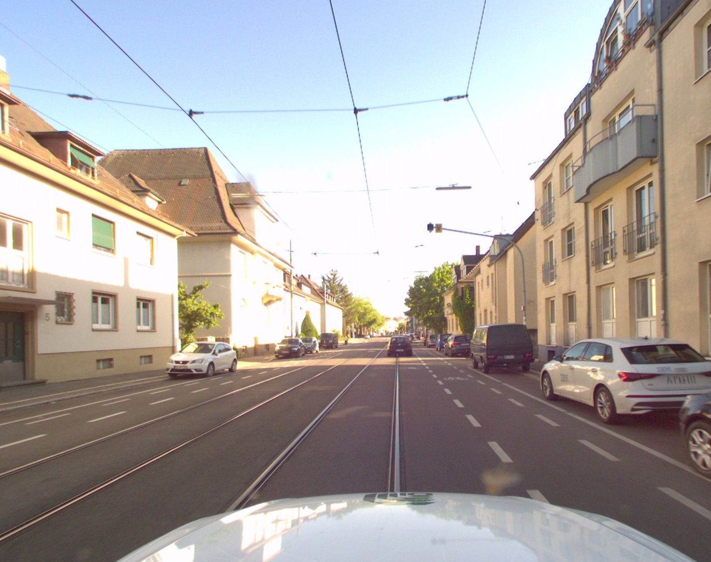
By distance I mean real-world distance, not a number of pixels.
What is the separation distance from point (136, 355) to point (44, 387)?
547cm

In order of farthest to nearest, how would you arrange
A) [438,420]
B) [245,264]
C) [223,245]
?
[245,264] > [223,245] > [438,420]

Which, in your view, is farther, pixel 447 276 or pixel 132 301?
pixel 447 276

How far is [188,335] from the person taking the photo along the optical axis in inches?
1025

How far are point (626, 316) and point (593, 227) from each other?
3.87m

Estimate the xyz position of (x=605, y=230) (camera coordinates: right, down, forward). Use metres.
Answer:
(9.21, -1.80, 15.15)

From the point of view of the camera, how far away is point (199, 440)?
6337 millimetres

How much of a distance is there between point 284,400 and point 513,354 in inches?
357

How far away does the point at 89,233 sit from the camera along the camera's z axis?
17.0 m

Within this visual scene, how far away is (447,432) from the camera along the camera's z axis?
6.42 meters

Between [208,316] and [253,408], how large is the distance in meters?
17.5

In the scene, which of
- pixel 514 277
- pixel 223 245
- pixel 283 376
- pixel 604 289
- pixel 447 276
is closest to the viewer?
pixel 604 289

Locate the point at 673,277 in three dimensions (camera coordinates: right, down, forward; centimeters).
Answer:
(806, -11, 1018)

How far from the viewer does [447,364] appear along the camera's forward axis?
21.3 meters

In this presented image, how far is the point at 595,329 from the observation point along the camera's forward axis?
14.3 metres

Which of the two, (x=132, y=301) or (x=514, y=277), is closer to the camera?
(x=132, y=301)

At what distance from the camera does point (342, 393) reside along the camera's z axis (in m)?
11.1

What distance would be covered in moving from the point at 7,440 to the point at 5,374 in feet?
26.0

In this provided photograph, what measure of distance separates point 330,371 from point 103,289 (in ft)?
30.5

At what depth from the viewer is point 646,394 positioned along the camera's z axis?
5990 mm

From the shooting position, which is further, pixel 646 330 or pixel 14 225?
pixel 14 225

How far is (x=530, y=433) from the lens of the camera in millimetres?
6140

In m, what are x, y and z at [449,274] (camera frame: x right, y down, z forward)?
(14.77, -0.83, 65.27)
